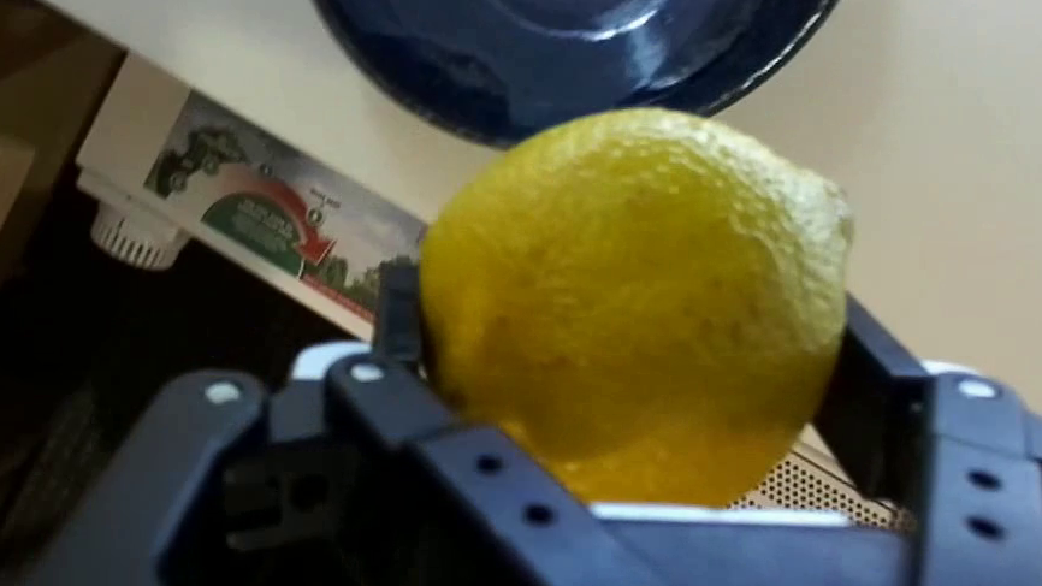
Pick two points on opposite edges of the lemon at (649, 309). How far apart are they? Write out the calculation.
Physical span ≈ 6.4 cm
Edges: (452, 199), (819, 404)
Apparent span = sqrt((819 - 452)^2 + (404 - 199)^2) = 420 px
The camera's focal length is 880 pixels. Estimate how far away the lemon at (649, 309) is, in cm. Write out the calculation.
Distance from the camera = focal length * physical span / apparent span = 880 * 6.4 / 420 = 13.4 cm
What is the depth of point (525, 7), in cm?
33.5
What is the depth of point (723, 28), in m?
0.31
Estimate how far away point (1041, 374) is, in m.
0.33
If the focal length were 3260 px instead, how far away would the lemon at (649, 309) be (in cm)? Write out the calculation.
Distance from the camera = focal length * physical span / apparent span = 3260 * 6.4 / 420 = 49.7 cm
